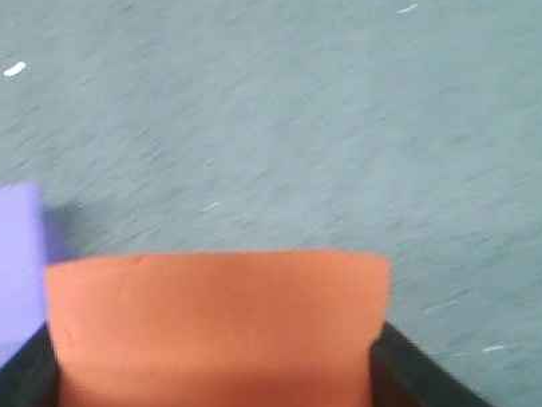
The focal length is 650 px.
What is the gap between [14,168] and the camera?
30.7 centimetres

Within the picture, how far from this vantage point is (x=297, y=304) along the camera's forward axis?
10.4 cm

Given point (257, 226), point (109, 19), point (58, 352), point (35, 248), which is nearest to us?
point (58, 352)

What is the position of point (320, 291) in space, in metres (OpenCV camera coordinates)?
(0.008, 0.014, 0.105)

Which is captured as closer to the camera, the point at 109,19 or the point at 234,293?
the point at 234,293

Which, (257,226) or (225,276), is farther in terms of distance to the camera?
(257,226)

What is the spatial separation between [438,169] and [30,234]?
0.20m

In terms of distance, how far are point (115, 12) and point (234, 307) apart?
0.979 ft

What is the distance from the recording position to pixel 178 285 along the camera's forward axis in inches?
3.96

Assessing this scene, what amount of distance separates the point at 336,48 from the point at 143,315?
0.28 meters

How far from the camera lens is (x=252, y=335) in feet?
0.33

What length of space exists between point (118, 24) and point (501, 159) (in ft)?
0.69

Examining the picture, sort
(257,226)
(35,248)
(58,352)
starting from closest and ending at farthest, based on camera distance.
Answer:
(58,352)
(35,248)
(257,226)

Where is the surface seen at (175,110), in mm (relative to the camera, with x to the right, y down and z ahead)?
(-48, -47, 332)

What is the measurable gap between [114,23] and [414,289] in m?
0.21

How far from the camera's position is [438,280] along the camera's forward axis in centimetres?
30.0

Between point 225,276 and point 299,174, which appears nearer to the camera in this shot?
point 225,276

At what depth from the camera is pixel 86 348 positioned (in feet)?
0.32

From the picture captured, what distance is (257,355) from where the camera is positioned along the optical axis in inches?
3.94

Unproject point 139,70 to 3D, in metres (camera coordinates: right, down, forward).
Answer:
(-0.069, -0.070, 0.343)

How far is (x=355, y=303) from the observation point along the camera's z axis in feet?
0.35

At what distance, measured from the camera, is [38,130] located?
0.32 m

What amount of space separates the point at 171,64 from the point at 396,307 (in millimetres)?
169
